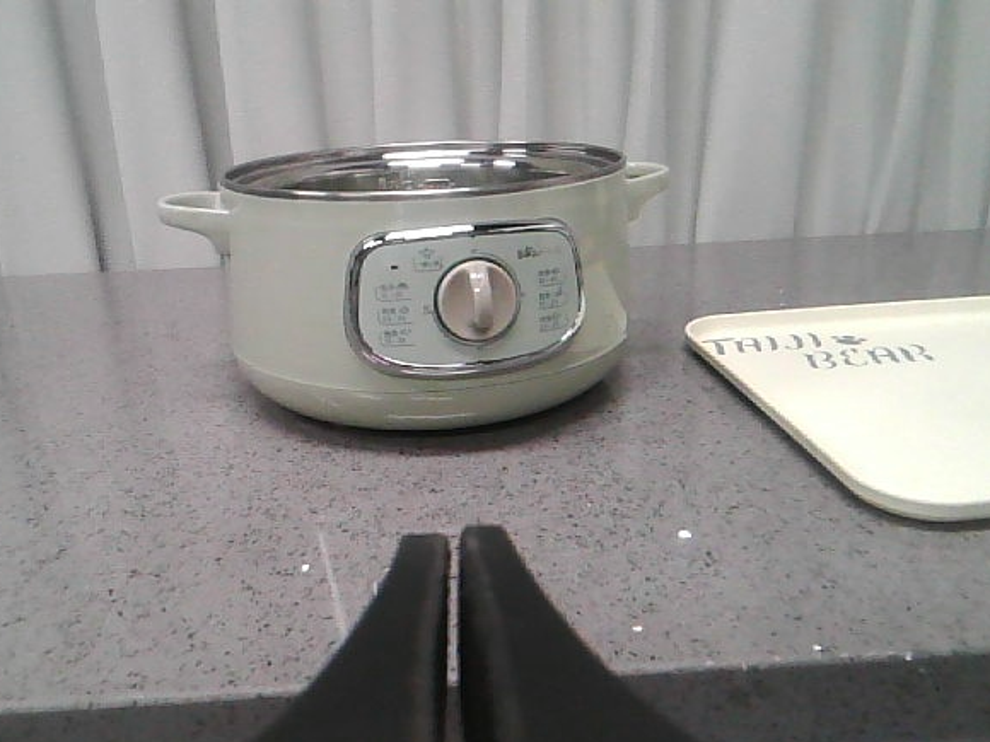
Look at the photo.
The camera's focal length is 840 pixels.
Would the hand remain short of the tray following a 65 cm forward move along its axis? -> nope
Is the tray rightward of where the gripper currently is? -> yep
